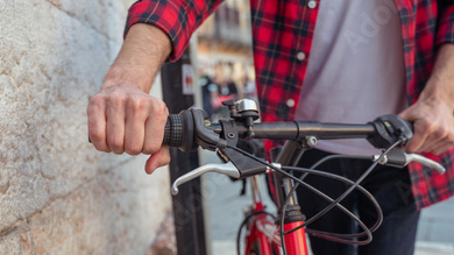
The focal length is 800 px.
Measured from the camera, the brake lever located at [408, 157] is 4.4 feet away.
